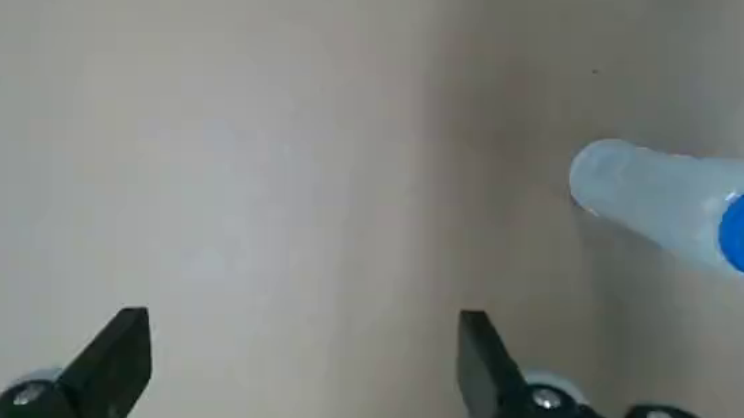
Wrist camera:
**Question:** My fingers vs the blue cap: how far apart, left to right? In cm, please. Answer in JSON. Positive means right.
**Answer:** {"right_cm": 28.0}

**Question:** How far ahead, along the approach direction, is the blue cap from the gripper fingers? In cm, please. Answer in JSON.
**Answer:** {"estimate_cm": 19.7}

